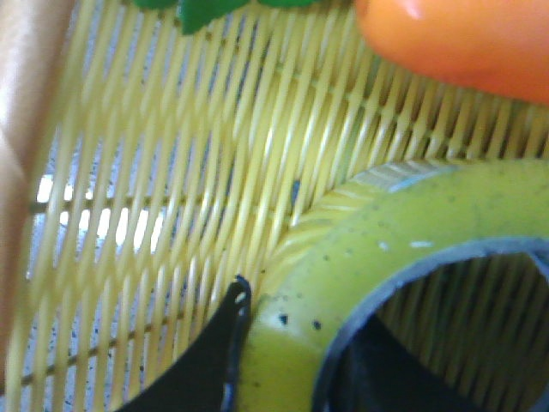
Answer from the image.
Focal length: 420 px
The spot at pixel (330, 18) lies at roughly 131 mm from the camera.
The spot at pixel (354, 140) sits 135 mm from the camera.
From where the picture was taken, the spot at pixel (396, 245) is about 73 mm away.
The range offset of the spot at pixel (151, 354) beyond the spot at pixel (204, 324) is 35 mm.
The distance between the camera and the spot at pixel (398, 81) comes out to 133 mm.
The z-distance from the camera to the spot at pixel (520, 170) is 73 mm.
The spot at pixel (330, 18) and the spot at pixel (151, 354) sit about 115 mm from each other.
